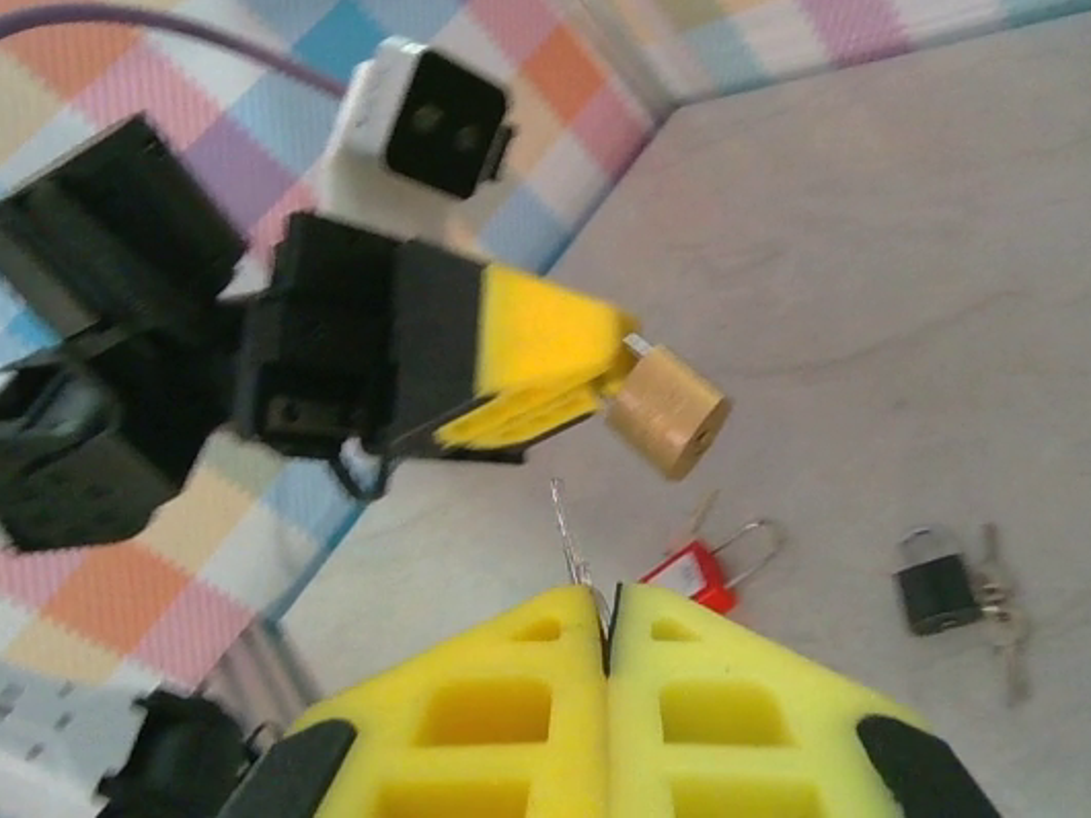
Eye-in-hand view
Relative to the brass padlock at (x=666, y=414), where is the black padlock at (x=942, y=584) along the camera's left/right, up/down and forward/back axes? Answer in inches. 5.4 in to the right / 3.6 in down / 6.2 in forward
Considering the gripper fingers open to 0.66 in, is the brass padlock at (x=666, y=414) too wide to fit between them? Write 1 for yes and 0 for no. 1
